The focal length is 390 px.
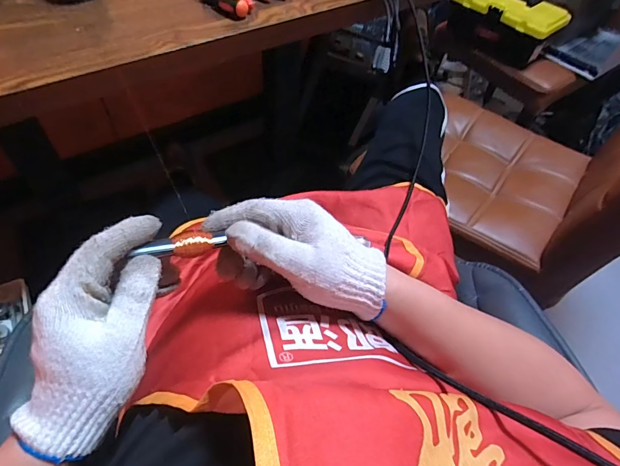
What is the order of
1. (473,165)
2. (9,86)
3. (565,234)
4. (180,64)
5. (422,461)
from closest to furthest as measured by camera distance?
1. (422,461)
2. (9,86)
3. (565,234)
4. (473,165)
5. (180,64)

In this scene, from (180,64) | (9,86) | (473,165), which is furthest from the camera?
(180,64)

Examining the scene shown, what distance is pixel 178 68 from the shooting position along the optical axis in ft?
3.689

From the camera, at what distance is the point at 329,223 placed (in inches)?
12.64

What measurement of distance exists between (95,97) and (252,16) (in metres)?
0.758

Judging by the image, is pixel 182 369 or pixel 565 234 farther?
pixel 565 234

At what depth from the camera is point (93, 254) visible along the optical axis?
0.258 metres

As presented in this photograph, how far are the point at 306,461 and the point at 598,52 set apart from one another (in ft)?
4.720

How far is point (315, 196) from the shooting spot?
2.011ft

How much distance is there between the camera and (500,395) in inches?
13.22

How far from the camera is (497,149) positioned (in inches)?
36.85

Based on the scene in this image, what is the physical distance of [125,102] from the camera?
3.837ft

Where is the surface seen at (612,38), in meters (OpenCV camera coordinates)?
(0.838, -0.540, 1.146)

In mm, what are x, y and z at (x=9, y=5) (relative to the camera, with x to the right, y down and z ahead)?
(-444, -334, 555)

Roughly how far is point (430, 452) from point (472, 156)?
84.1 cm

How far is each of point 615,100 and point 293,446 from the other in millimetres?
1764

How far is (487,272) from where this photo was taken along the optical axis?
0.603 metres

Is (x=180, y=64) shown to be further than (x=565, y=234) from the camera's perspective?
Yes

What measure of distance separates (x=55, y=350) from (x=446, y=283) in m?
0.440

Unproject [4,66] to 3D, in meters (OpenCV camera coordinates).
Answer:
(-0.387, -0.209, 0.475)

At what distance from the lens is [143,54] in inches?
20.50

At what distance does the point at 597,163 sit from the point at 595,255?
0.266 meters

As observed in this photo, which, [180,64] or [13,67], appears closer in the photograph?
[13,67]
